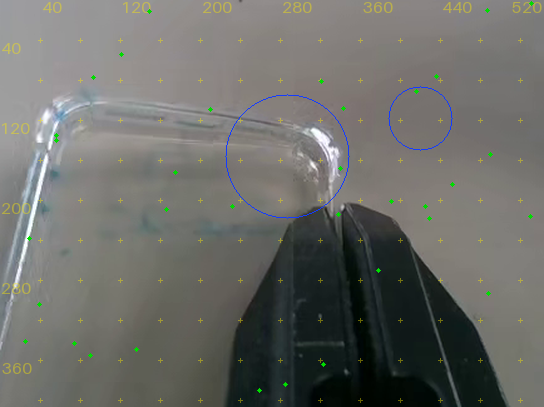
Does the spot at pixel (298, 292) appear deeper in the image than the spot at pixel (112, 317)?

no

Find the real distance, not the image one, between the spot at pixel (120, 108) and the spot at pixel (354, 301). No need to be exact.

The distance of the spot at pixel (120, 108) from the spot at pixel (354, 301) is about 7 cm.

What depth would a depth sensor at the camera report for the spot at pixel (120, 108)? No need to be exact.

From the viewpoint of this photo, the spot at pixel (120, 108) is 11 cm away.

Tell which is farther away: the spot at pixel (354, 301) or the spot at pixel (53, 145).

Looking at the spot at pixel (354, 301) and the spot at pixel (53, 145), the one further back is the spot at pixel (53, 145).

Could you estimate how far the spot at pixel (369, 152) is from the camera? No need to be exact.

From the viewpoint of this photo, the spot at pixel (369, 152) is 11 cm away.

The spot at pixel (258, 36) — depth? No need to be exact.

The z-distance from the camera to the spot at pixel (258, 36) is 13 cm.

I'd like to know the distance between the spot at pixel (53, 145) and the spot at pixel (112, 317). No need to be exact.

The Euclidean distance from the spot at pixel (53, 145) to the spot at pixel (112, 317) measures 4 cm.

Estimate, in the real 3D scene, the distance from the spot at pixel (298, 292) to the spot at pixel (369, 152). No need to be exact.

From the spot at pixel (298, 292) to the spot at pixel (369, 152) it is 5 cm.

